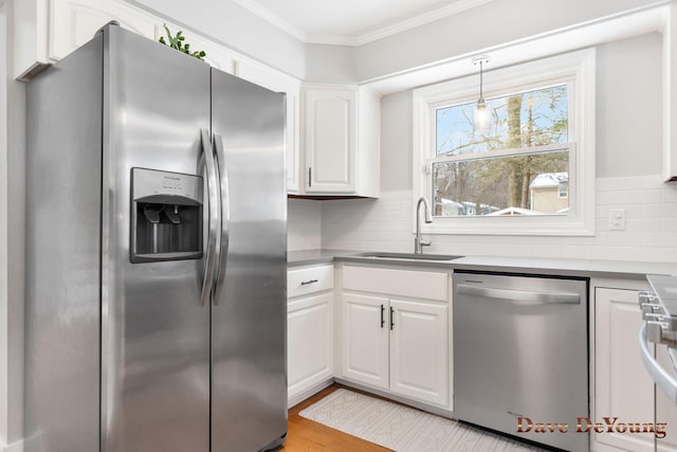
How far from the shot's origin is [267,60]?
2.58 metres

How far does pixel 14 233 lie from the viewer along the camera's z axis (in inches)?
69.5

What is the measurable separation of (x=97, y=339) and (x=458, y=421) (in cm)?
188

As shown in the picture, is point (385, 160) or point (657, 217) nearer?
point (657, 217)

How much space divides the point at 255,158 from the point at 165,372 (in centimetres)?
97

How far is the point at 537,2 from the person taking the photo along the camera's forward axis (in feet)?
7.25

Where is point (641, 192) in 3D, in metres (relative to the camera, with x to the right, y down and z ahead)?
(1.74, -0.19, 2.19)

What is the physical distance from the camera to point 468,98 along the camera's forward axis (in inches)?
111

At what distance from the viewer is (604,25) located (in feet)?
6.93

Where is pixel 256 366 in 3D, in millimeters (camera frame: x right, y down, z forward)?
(-385, 661, 1793)

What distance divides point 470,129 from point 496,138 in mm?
208

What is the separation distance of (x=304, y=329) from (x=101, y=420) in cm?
123

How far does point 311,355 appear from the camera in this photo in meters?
2.42

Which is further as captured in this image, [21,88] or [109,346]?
[21,88]

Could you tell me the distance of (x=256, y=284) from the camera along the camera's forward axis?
5.82 ft

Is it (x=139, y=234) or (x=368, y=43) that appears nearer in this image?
(x=139, y=234)

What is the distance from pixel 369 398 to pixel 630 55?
2606 millimetres

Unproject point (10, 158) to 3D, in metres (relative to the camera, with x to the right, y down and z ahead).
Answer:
(-1.51, -0.31, 1.76)

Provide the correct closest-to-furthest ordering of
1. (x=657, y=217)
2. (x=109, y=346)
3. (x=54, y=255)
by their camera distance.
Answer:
(x=109, y=346) → (x=54, y=255) → (x=657, y=217)

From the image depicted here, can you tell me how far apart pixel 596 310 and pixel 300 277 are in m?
1.53

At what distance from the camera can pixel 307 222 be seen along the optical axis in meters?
3.36

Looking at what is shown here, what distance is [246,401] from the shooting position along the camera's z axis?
175 cm

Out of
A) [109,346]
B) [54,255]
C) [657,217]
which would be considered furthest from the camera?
[657,217]
